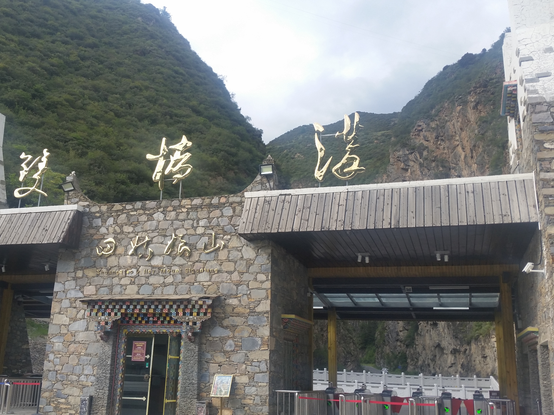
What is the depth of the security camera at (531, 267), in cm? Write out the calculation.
Edges: (522, 270), (544, 269)
Actual size ≈ 37.2 cm
Size in the image = √((544 - 522)² + (270 - 269)²) = 22 px
Focal length ≈ 530 px
Distance = focal length · actual size / size in the image = 530 · 37.2 / 22 = 896.2 cm
